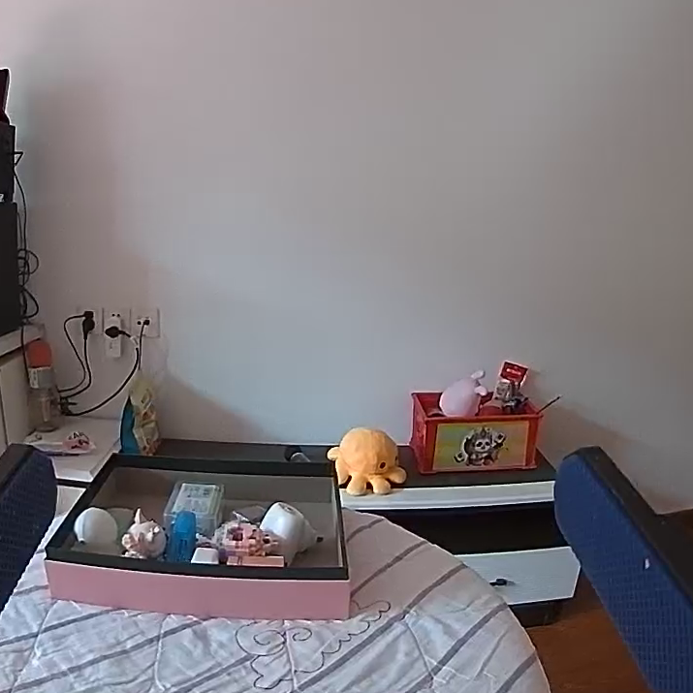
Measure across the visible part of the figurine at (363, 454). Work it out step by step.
Actual size ≈ 17.4 cm
Endpoints: (353, 429), (380, 494)
Size in the image = √((380 - 353)² + (494 - 429)²) = 70 px
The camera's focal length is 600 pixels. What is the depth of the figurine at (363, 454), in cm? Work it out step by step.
Distance = focal length × actual size / size in the image = 600 × 17.4 / 70 = 149.1 cm
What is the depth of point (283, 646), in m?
0.44
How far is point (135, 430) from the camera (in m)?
1.51
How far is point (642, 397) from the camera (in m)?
1.68
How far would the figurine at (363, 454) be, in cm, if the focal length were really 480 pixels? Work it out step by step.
Distance = focal length × actual size / size in the image = 480 × 17.4 / 70 = 119.3 cm
